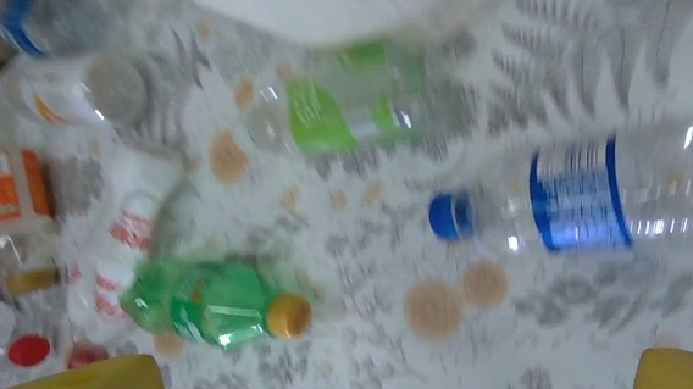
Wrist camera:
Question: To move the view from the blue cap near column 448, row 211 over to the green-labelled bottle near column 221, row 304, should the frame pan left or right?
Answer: Left

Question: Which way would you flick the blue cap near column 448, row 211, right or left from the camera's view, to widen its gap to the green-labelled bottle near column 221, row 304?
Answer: Right

